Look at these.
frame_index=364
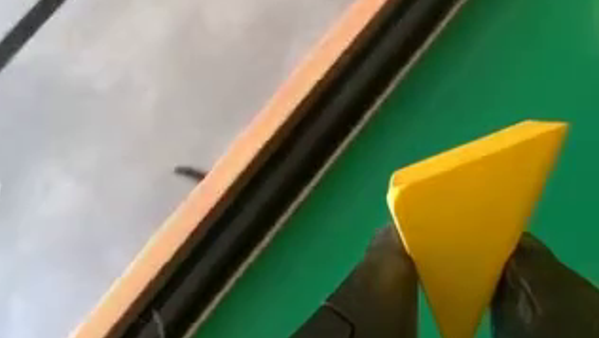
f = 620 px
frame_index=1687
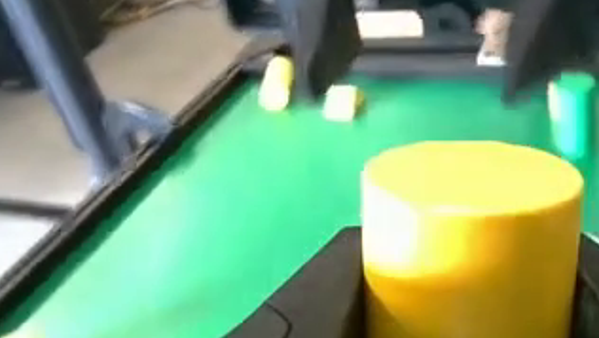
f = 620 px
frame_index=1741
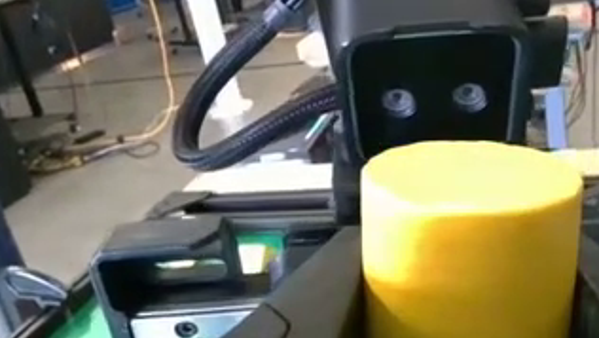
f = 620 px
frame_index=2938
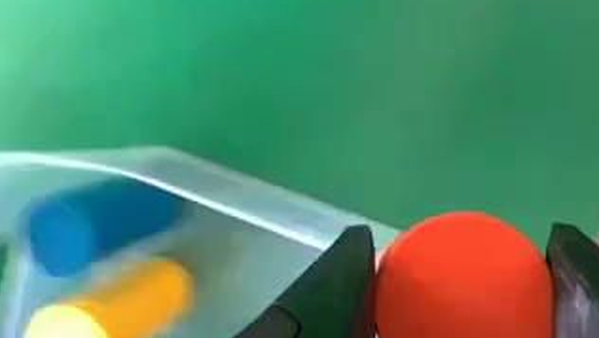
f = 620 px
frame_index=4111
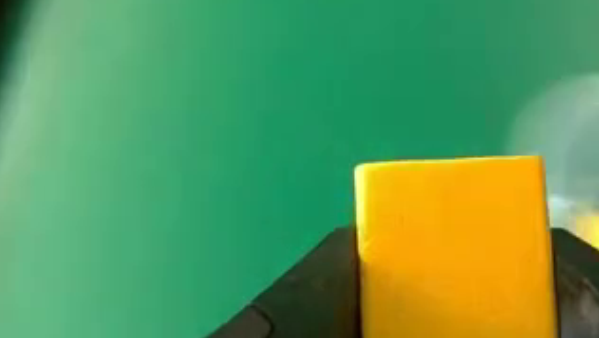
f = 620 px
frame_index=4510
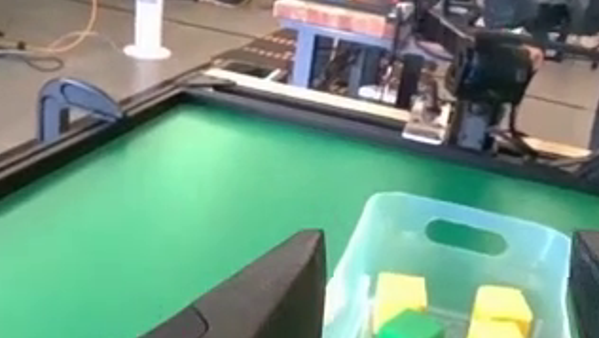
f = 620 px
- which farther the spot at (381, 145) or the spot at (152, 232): The spot at (381, 145).
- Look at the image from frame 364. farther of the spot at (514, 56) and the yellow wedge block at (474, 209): The spot at (514, 56).
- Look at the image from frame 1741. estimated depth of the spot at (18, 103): 449.9 cm.
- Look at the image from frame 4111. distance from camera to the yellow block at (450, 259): 9.1 cm.
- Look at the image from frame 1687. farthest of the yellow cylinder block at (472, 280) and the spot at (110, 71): The spot at (110, 71).
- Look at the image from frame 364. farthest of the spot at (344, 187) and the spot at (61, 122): The spot at (61, 122).
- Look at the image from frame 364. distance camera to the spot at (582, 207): 23.1 cm.
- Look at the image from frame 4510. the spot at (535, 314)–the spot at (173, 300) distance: 24.2 cm.
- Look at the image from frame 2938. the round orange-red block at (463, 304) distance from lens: 8.9 cm.
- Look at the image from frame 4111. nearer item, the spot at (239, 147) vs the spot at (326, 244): The spot at (326, 244).
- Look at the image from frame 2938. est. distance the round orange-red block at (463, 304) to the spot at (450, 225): 1.2 cm.
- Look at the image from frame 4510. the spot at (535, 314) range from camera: 40.2 cm.
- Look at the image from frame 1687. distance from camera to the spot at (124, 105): 66.0 cm.
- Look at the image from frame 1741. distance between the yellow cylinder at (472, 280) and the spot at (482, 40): 8.0 cm.
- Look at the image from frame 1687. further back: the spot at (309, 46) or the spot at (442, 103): The spot at (442, 103).
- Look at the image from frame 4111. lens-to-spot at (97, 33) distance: 32.7 cm.
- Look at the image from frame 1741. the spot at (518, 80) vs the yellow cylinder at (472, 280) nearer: The yellow cylinder at (472, 280).
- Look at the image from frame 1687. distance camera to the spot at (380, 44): 69.9 cm.
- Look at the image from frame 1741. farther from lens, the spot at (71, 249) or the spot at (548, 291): The spot at (71, 249).
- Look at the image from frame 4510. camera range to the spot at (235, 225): 52.8 cm.
